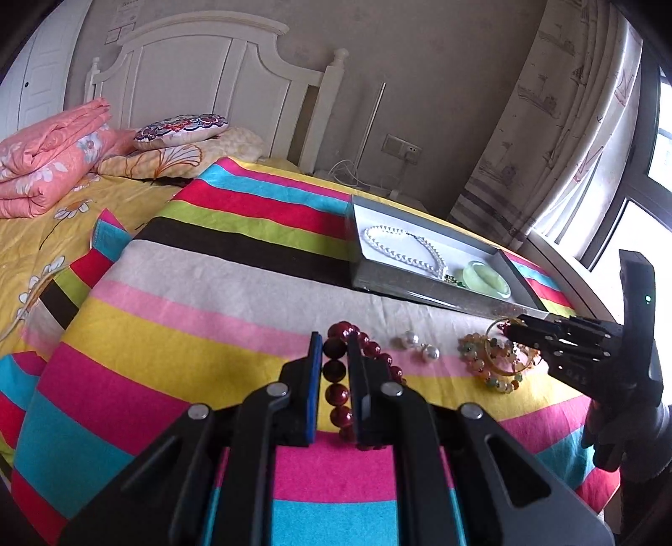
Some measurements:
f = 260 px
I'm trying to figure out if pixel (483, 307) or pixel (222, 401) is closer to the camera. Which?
pixel (222, 401)
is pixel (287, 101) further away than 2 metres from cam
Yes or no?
no
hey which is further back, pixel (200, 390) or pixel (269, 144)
pixel (269, 144)
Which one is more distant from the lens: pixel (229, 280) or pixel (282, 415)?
pixel (229, 280)
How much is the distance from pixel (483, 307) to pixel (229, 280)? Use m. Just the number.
0.259
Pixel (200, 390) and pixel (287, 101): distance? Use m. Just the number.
1.111
